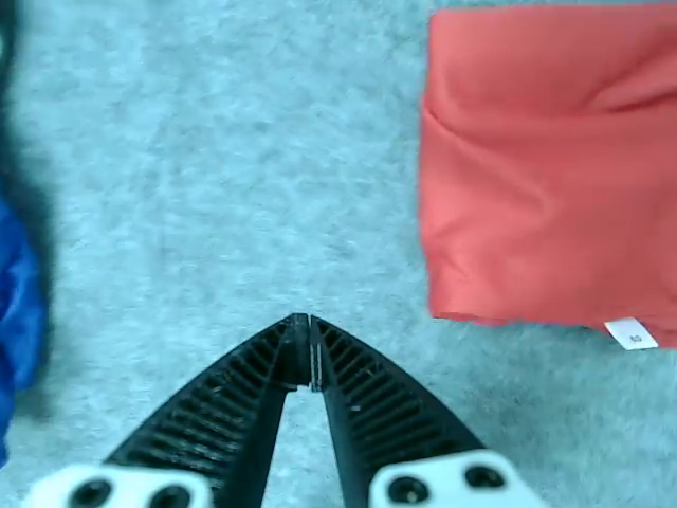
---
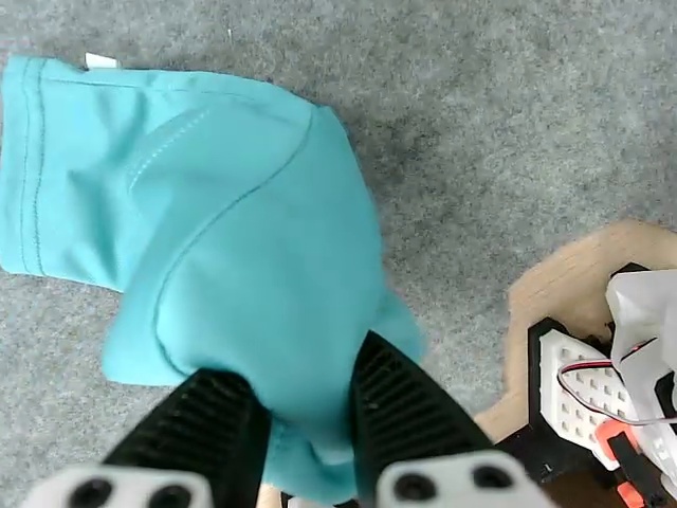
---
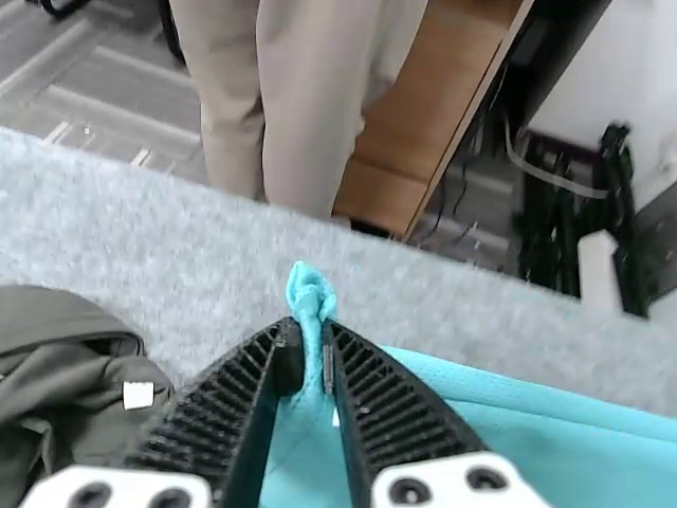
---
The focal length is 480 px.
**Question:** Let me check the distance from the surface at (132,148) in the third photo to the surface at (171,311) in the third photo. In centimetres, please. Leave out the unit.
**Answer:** 98.7

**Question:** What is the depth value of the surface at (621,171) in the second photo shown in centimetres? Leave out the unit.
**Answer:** 25.2

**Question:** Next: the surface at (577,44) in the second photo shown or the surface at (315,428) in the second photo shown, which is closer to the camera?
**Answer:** surface at (315,428) in the second photo shown

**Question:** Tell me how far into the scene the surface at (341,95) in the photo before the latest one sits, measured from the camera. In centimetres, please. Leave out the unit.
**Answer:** 24.9

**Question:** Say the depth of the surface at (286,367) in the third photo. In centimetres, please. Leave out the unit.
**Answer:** 12.1

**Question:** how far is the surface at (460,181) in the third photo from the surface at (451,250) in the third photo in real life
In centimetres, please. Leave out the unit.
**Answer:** 23.7

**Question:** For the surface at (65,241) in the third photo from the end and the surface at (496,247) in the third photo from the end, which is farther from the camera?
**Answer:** surface at (65,241) in the third photo from the end

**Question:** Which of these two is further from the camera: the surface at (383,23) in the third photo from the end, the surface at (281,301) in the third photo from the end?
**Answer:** surface at (281,301) in the third photo from the end

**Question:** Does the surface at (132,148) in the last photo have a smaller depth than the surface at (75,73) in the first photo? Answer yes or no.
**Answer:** no

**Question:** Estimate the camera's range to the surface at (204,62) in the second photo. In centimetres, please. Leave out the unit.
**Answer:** 24.7

